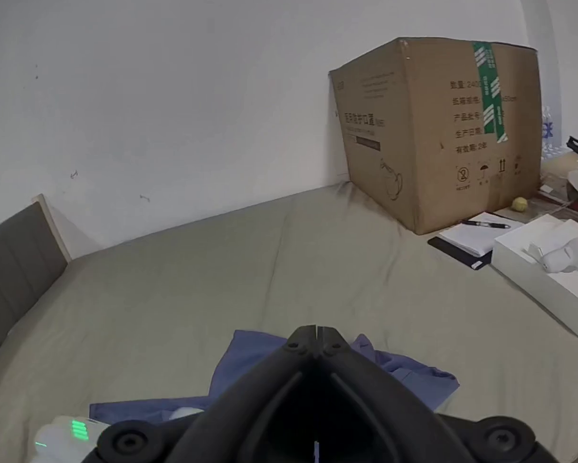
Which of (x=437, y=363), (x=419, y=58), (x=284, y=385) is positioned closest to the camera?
(x=284, y=385)

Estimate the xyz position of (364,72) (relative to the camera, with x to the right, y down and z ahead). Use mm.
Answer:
(217, -465, 682)

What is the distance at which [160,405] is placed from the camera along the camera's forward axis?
361mm

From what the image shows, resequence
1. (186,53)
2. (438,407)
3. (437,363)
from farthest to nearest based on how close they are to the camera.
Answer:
1. (186,53)
2. (437,363)
3. (438,407)

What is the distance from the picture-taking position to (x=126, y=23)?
0.778m

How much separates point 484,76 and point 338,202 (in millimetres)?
643

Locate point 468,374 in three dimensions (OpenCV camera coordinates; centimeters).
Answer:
(24.9, 21.0, 29.4)

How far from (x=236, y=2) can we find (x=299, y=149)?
693mm

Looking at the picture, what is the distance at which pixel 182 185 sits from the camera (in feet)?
3.653

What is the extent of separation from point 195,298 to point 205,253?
231mm

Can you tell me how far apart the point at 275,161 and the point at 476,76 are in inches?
32.65

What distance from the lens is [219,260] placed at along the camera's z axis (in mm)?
777

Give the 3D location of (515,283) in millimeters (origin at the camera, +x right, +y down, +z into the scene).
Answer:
(438, 110, 399)

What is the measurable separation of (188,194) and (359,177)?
0.731m

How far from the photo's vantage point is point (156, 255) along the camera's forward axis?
36.38 inches

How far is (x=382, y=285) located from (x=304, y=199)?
628mm

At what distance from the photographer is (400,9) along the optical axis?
0.871 m

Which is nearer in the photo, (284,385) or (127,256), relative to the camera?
(284,385)

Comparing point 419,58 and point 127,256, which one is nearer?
point 419,58

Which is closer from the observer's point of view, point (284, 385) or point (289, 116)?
point (284, 385)

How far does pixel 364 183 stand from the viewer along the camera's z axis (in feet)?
3.263

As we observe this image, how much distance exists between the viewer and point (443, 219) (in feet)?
2.108

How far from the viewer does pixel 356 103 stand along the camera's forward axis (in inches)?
32.64
